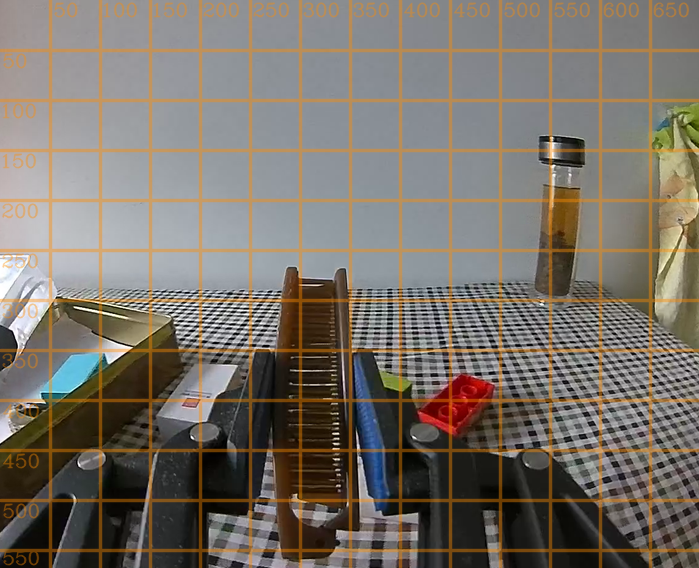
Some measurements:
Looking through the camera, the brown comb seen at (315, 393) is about 110 millimeters away.
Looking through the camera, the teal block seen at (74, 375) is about 234 millimeters away.
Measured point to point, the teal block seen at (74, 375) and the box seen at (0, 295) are 151 millimeters apart.
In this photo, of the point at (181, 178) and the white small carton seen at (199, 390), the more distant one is the point at (181, 178).
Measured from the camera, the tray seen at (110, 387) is 227 millimeters away.
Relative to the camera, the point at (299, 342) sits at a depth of 121 millimeters.
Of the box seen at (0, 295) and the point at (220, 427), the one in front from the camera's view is the point at (220, 427).
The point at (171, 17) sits 412 millimeters from the camera.
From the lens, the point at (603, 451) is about 204 millimeters away.
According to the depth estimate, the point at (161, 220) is 516 millimeters from the camera.
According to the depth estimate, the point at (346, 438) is 102 millimeters from the camera.
